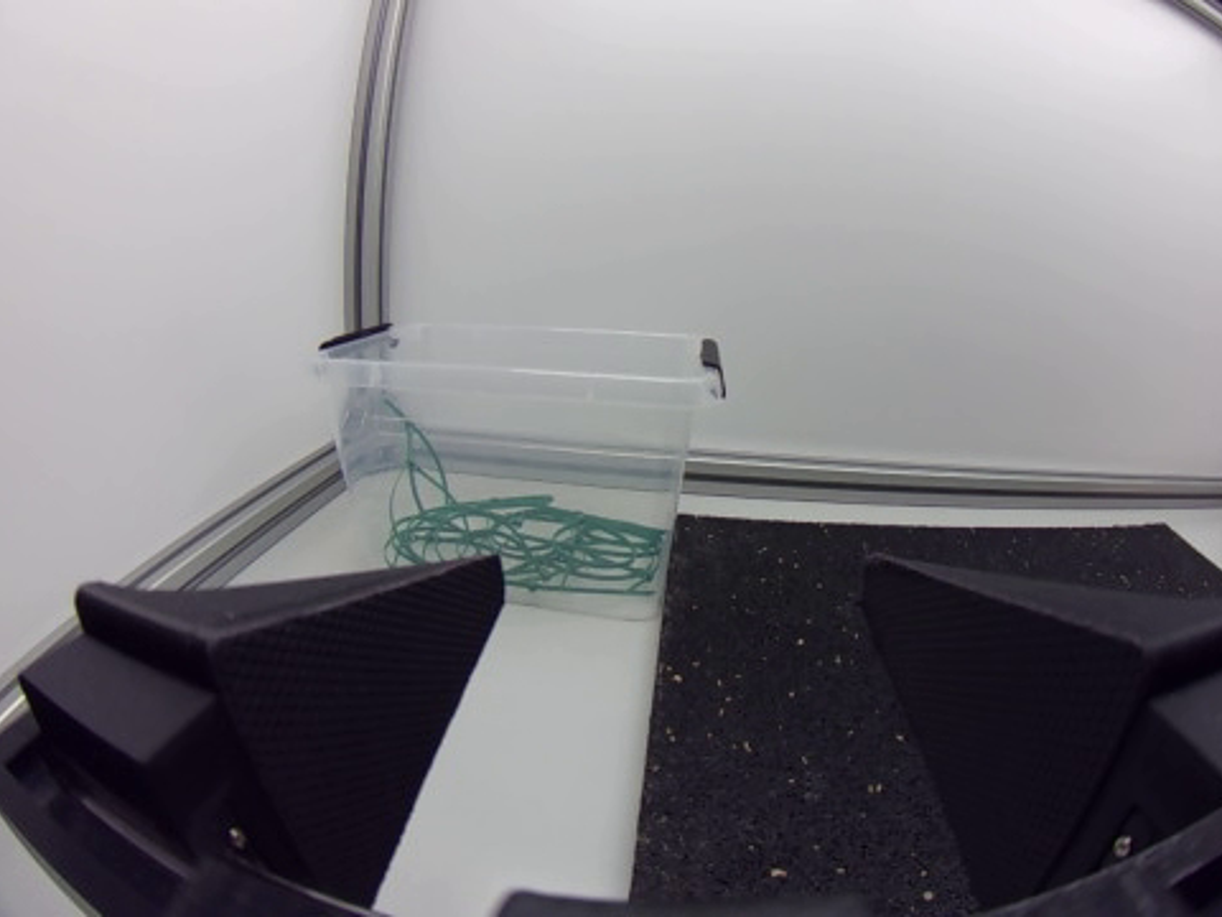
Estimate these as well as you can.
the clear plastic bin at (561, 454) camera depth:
342 millimeters
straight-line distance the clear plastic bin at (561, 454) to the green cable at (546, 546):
67 millimeters
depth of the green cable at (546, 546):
362 millimeters
